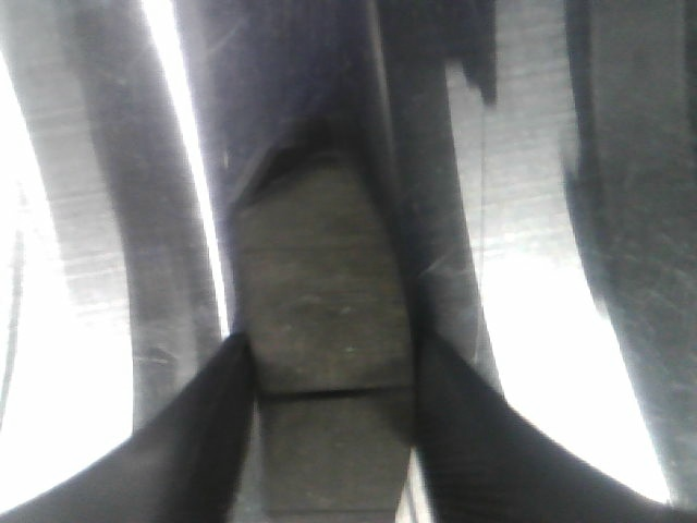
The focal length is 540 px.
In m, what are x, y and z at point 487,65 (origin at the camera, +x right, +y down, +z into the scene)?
(0.030, -0.035, 0.108)

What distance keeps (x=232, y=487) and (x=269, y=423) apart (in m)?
0.016

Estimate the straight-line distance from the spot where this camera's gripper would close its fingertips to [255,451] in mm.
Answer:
27

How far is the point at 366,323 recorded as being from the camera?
0.104m

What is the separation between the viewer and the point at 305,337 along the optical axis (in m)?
0.105

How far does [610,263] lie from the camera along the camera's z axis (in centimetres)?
12.4

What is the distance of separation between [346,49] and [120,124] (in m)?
0.049

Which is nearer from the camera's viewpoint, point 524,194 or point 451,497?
point 451,497

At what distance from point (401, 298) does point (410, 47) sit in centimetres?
5.1

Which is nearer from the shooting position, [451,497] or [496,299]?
[451,497]

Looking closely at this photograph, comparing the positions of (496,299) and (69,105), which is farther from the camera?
(496,299)

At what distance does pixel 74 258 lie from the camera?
0.120 metres

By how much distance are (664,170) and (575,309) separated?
37mm

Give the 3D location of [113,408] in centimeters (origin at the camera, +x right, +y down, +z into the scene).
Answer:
(-5.5, 4.2, 13.5)

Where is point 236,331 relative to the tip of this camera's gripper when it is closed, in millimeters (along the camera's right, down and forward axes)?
(-23, -9, 3)

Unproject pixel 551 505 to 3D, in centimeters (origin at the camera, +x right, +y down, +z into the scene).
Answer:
(2.5, 3.0, 6.2)

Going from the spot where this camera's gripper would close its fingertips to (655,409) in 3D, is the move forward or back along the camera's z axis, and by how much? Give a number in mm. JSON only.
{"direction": "forward", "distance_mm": 21}

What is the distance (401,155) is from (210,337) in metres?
0.058

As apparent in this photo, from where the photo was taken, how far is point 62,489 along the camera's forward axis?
0.216ft

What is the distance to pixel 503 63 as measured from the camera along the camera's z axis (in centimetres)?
10.6

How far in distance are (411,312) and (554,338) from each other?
1.46 inches

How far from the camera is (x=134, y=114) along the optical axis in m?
0.112

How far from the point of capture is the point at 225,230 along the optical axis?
0.121 meters

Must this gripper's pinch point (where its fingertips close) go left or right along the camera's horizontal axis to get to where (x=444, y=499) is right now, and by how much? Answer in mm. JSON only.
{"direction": "right", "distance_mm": 19}

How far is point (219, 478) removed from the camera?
86mm
